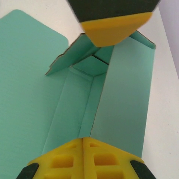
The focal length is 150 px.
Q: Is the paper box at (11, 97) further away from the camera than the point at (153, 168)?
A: No.
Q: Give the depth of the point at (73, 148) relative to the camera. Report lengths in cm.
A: 7.7cm.
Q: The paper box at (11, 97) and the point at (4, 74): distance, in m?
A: 0.026m.
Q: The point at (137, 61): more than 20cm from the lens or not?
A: No.
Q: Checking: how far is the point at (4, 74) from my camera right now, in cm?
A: 15.0cm.
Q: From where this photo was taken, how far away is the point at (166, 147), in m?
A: 0.282m.
